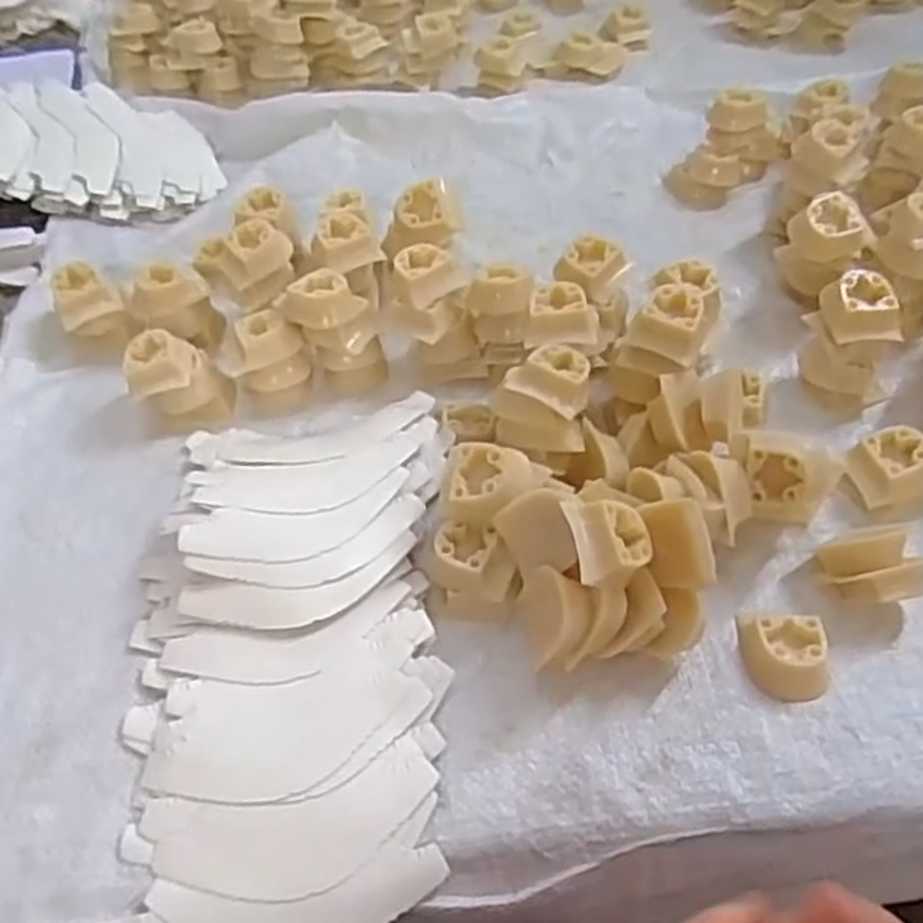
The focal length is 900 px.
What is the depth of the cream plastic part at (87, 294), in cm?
56.8
